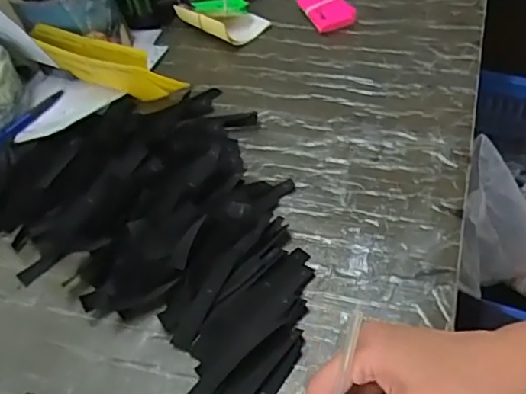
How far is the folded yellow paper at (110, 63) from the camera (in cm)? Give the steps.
Edge pixels: (31, 36), (188, 90)
Physical size ≈ 18.1 cm
Size in the image = √((188 - 31)² + (90 - 36)²) = 166 px
Focal length ≈ 570 px
Depth = focal length × physical size / size in the image = 570 × 18.1 / 166 = 62.2 cm
